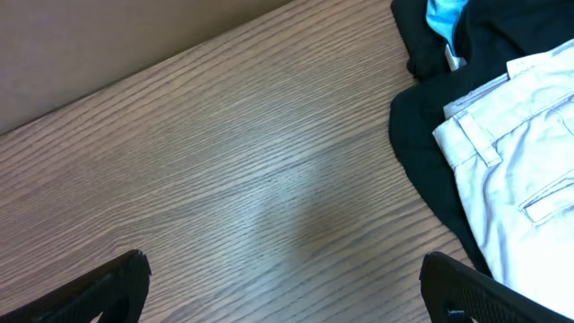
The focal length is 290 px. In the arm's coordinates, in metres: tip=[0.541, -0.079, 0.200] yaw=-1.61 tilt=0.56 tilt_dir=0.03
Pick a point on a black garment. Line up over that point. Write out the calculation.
Black garment: pixel (508, 30)
Spot straight below the gripper: (293, 220)
Error right in the picture ≈ 0.201 m
Error up in the picture ≈ 0.178 m
Picture right, in the arm's axes = (cos(yaw), sin(yaw)) = (cos(-1.61), sin(-1.61)) = (-0.039, -0.999)
Picture up, in the arm's axes = (-sin(yaw), cos(yaw)) = (0.999, -0.039)
Move = error right × picture right + error up × picture up = 0.201 × (-0.039, -0.999) + 0.178 × (0.999, -0.039) = (0.170, -0.208) m
Goal = tip + move = (0.541, -0.079) + (0.170, -0.208) = (0.711, -0.287) m
Length of the move = √(0.170² + (-0.208)²) = 0.269 m
Lined up before the move (within 0.02 m)? 0.269 ≥ 0.02, so no
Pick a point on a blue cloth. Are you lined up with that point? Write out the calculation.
Blue cloth: pixel (449, 14)
Spot straight below the gripper: (293, 220)
Error right in the picture ≈ 0.152 m
Error up in the picture ≈ 0.199 m
Picture right, in the arm's axes = (cos(yaw), sin(yaw)) = (cos(-1.61), sin(-1.61)) = (-0.039, -0.999)
Picture up, in the arm's axes = (-sin(yaw), cos(yaw)) = (0.999, -0.039)
Move = error right × picture right + error up × picture up = 0.152 × (-0.039, -0.999) + 0.199 × (0.999, -0.039) = (0.193, -0.160) m
Goal = tip + move = (0.541, -0.079) + (0.193, -0.160) = (0.734, -0.239) m
Length of the move = √(0.193² + (-0.160)²) = 0.251 m
Lined up (within 0.02 m)? 0.251 ≥ 0.02, so no
